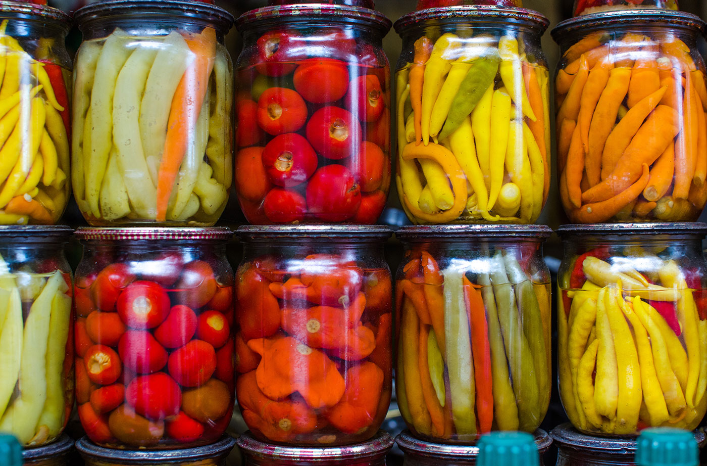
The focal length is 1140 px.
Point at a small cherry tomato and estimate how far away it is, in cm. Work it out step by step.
Position in the image: (333, 194)
Opposite edges: (327, 166), (338, 221)
Size in the image = sqrt((338 - 327)^2 + (221 - 166)^2) = 56 px
True size ≈ 3.1 cm
Distance from the camera = focal length * true size / size in the image = 1140 * 3.1 / 56 = 63.1 cm
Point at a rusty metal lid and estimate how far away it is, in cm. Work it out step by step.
Position in the image: (155, 455)
Opposite edges: (79, 452), (233, 448)
Size in the image = sqrt((233 - 79)^2 + (452 - 448)^2) = 154 px
True size ≈ 8.4 cm
Distance from the camera = focal length * true size / size in the image = 1140 * 8.4 / 154 = 62.2 cm
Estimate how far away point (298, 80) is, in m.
0.644
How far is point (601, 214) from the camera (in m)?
0.658
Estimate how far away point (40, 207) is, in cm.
65.0
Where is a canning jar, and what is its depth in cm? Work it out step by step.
Position in the image: (155, 336)
Opposite edges: (153, 230), (155, 446)
Size in the image = sqrt((155 - 153)^2 + (446 - 230)^2) = 216 px
True size ≈ 11.9 cm
Distance from the camera = focal length * true size / size in the image = 1140 * 11.9 / 216 = 62.8 cm
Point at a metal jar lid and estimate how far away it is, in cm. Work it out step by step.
Position in the image: (153, 233)
Opposite edges: (75, 233), (232, 233)
Size in the image = 232 - 75 = 157 px
True size ≈ 8.6 cm
Distance from the camera = focal length * true size / size in the image = 1140 * 8.6 / 157 = 62.4 cm
